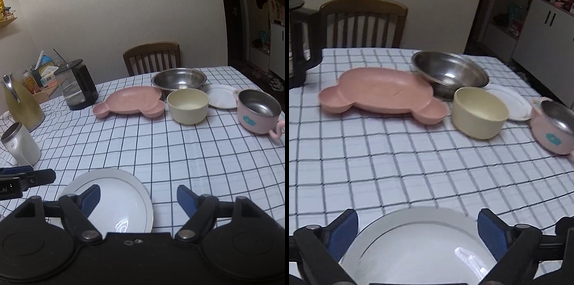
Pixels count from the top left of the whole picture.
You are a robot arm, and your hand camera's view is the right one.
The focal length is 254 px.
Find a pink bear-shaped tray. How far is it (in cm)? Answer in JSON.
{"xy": [381, 94], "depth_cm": 50.9}
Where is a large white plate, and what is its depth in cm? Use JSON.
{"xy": [418, 245], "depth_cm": 28.2}
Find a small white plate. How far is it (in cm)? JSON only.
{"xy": [514, 101], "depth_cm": 60.8}
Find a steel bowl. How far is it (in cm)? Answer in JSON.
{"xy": [450, 73], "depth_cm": 62.5}
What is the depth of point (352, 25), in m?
1.149
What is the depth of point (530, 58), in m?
2.352
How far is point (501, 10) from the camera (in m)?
2.727
